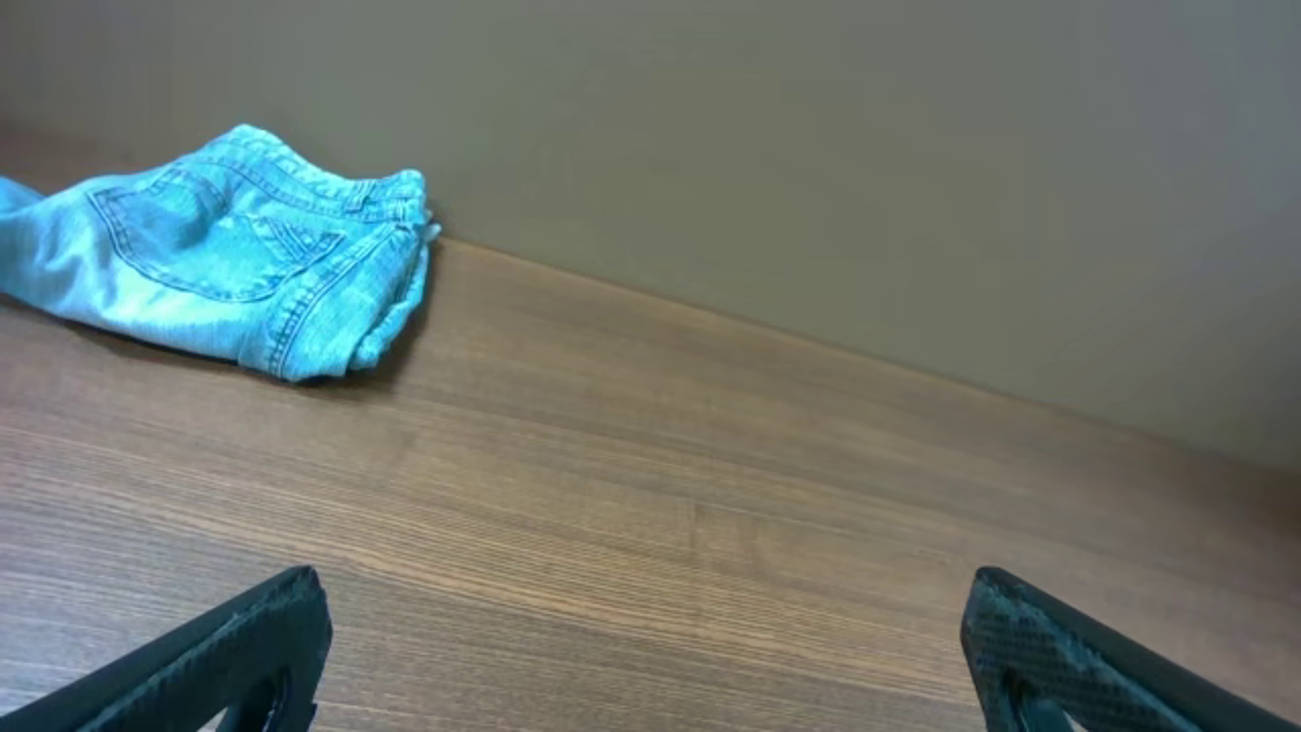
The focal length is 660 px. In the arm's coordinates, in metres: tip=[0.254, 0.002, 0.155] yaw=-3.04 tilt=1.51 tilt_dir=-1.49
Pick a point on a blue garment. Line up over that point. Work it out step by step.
Blue garment: at (232, 255)
Going straight down, the gripper lands: below the image
Offset right in the image ≈ -0.236 m
Offset up in the image ≈ 0.333 m
Image right, in the arm's axes = (cos(yaw), sin(yaw)) = (cos(-3.04), sin(-3.04)) = (-0.995, -0.101)
Image up, in the arm's axes = (-sin(yaw), cos(yaw)) = (0.101, -0.995)
Move = offset right × image right + offset up × image up = -0.236 × (-0.995, -0.101) + 0.333 × (0.101, -0.995) = (0.268, -0.307) m
Goal = tip + move = (0.254, 0.002) + (0.268, -0.307) = (0.522, -0.305) m
Distance to move = √(0.268² + (-0.307)²) = 0.408 m
Lined up before the move (within 0.02 m)? 0.408 ≥ 0.02, so no
